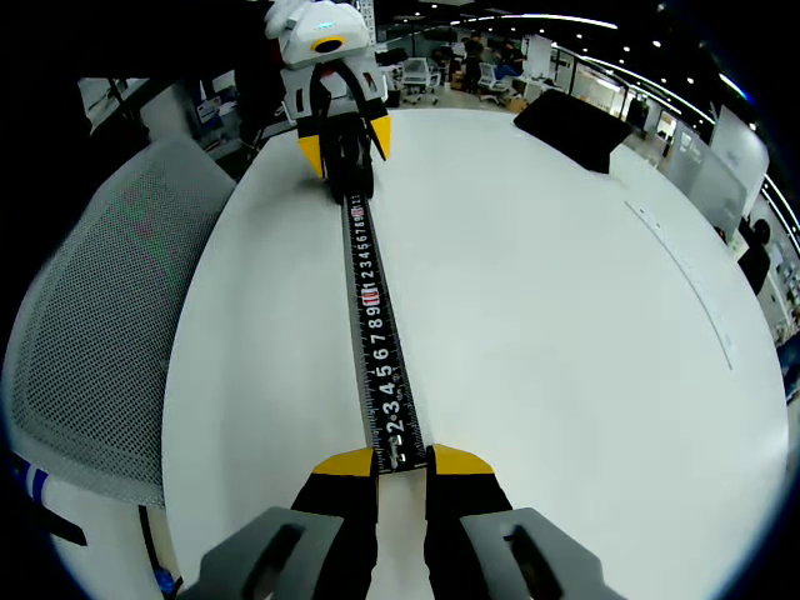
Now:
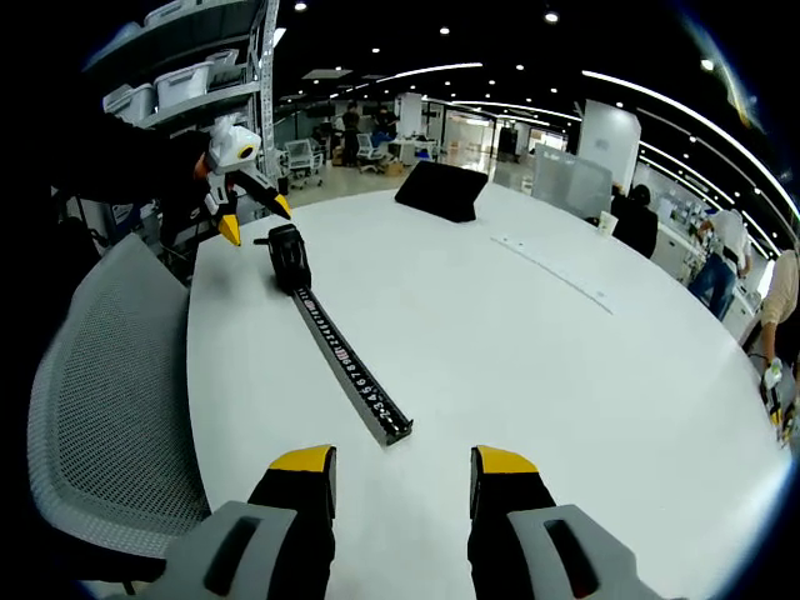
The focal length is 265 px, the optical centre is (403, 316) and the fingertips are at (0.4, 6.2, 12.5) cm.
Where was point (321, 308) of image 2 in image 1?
[371, 220]
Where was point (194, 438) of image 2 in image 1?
[168, 371]
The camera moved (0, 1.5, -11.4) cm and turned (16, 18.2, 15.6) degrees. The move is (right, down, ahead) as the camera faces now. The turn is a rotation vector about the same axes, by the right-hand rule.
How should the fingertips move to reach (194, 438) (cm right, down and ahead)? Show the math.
Match in image 1: (168, 371)
Lens distortion: too large to triangulate
Depth ≈ 17.3 cm
Right of the camera ≈ -19.8 cm
Down from the camera ≈ 11.5 cm
From the fingertips = (right, down, depth) - fingertips = (-19.8, 11.5, 17.3) - (0.4, 6.2, 12.5) = (-20.2, 5.3, 4.8) cm
Would the fingertips close on that exact spot? no
